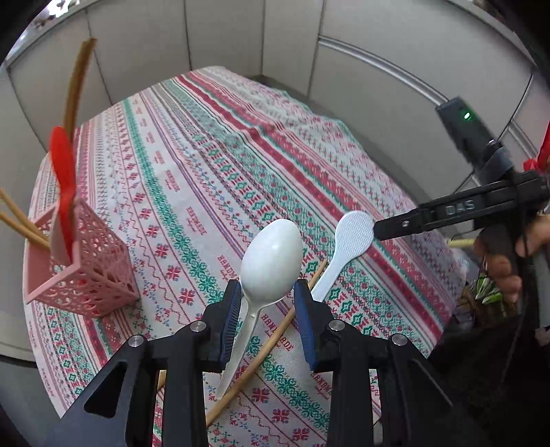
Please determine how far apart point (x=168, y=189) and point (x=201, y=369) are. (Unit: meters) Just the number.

0.231

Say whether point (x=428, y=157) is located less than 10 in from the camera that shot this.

No

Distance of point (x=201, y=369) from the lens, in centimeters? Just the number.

6.1

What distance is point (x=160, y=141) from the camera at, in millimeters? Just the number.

295

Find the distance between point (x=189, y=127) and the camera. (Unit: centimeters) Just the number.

31.4

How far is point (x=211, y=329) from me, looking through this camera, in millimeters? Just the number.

75

